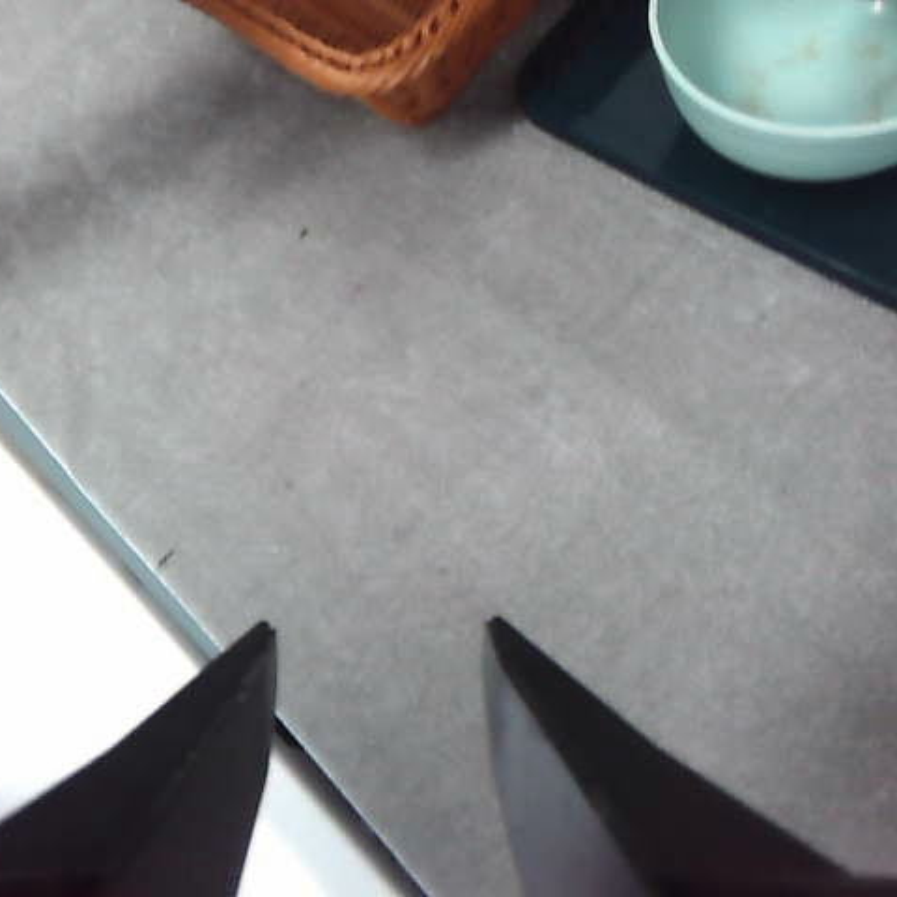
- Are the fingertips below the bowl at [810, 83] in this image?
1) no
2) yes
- 2
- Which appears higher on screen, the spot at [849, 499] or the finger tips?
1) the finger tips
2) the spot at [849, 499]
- 2
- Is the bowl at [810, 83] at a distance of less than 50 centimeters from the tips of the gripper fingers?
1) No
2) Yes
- 2
